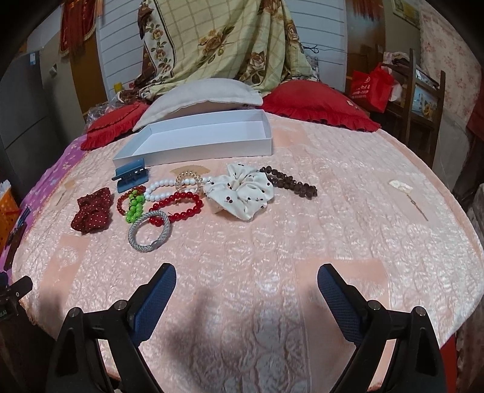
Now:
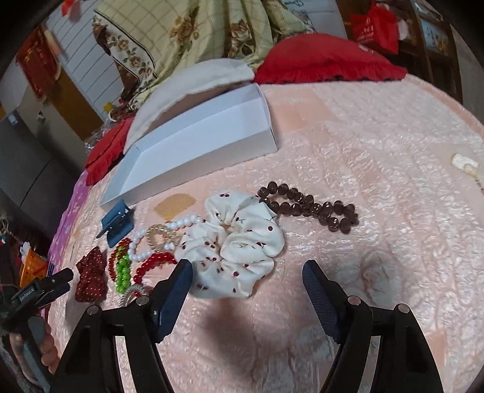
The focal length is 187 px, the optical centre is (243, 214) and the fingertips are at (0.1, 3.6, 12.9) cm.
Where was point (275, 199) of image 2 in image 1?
[269, 176]
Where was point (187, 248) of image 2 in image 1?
[214, 184]
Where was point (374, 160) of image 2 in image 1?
[332, 170]
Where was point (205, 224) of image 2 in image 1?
[226, 176]
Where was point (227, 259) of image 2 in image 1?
[240, 194]
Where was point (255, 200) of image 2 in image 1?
[259, 171]
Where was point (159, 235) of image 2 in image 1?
[177, 186]
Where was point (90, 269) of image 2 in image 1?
[95, 203]
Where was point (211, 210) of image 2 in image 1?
[231, 171]
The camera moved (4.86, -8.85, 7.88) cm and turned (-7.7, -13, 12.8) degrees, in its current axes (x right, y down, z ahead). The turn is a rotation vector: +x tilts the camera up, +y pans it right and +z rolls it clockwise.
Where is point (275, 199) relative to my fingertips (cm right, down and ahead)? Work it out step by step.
Match in image 1: (269, 176)
Lens distortion: small
With the camera's turn undone = (269, 176) rotated by (7.7, 13, -12.8) degrees = (303, 136)
Disparity in y = 136 - 199 = -63 px
Pixels from centre = 136 - 214 = -78 px
Depth = (focal length * move down - pixels from centre * move ahead) / disparity = (187 * (-8.85) - (-78) * 7.88) / (-63) = (-1654.95 - (-614.64)) / (-63) = -1040.31 / (-63) = 16.5 cm
Right of the camera = (x - centre x) * depth / focal length = (275 - 243) * 16.5 / 187 = 2.8 cm
Down from the camera = (y - centre y) * depth / focal length = (199 - 214) * 16.5 / 187 = -1.3 cm
From the fingertips = (right, down, depth) - fingertips = (2.8, -1.3, 16.5) - (0.1, 3.6, 12.9) = (2.7, -4.9, 3.6) cm
If I closed now, would that point be between the fingertips? no
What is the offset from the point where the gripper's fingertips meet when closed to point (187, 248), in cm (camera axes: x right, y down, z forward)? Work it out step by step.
Match in image 1: (214, 184)
Lens distortion: small
With the camera's turn undone = (214, 184) rotated by (7.7, 13, -12.8) degrees = (247, 161)
Disparity in y = 161 - 248 = -87 px
Pixels from centre = 161 - 214 = -53 px
Depth = (focal length * move down - pixels from centre * move ahead) / disparity = (187 * (-8.85) - (-53) * 7.88) / (-87) = (-1654.95 - (-417.64)) / (-87) = -1237.31 / (-87) = 14.2 cm
Right of the camera: about -4.5 cm
Down from the camera: about 2.7 cm
From the fingertips = (right, down, depth) - fingertips = (-4.5, 2.7, 14.2) - (0.1, 3.6, 12.9) = (-4.6, -0.9, 1.3) cm
If I closed now, would that point be between the fingertips? maybe
